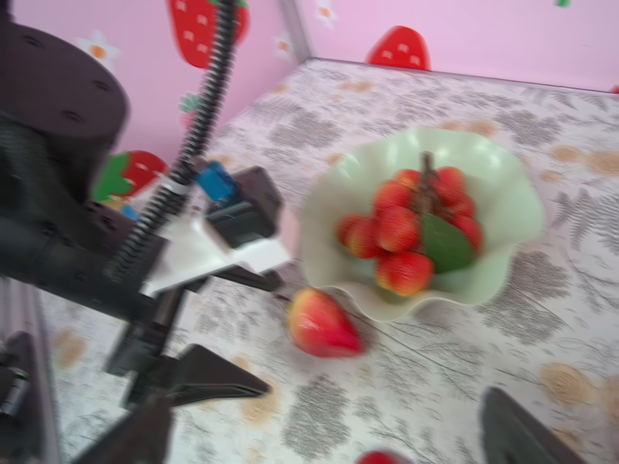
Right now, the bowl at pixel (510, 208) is 26.6 centimetres from the gripper tips.
